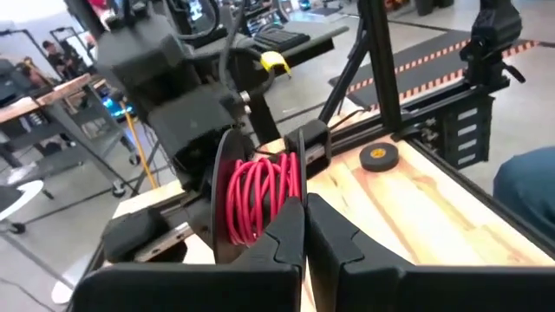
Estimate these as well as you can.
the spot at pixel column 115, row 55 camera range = 0.19 m
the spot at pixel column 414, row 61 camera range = 2.66 m
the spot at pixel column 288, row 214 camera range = 0.08 m
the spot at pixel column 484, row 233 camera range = 0.39 m
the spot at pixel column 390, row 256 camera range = 0.06 m
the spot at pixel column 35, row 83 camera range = 3.11 m
